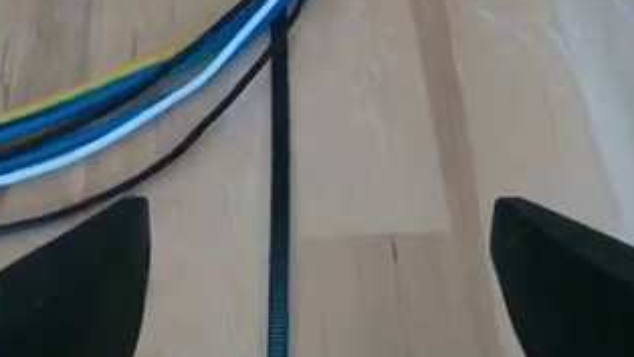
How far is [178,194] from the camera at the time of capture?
0.555 feet

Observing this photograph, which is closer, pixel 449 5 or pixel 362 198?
pixel 362 198

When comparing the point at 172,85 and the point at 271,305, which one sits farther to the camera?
the point at 172,85

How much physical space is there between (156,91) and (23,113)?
3.7 cm

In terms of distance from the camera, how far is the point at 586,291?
0.086 m

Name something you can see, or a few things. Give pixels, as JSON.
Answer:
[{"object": "zip tie", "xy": [277, 128]}]

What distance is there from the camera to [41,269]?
0.076 meters

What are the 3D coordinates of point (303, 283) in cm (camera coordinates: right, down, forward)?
(-0.4, 2.5, 16.2)

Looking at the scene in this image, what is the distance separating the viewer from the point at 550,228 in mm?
96

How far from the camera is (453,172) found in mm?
178

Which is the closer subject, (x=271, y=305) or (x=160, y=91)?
(x=271, y=305)

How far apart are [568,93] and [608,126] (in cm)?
1.4

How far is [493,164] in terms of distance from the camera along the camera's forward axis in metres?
0.180

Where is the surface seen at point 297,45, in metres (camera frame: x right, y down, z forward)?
(-0.006, -0.039, 0.191)

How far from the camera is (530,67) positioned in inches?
7.61

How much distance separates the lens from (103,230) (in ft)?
0.294

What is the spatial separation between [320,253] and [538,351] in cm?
7.4
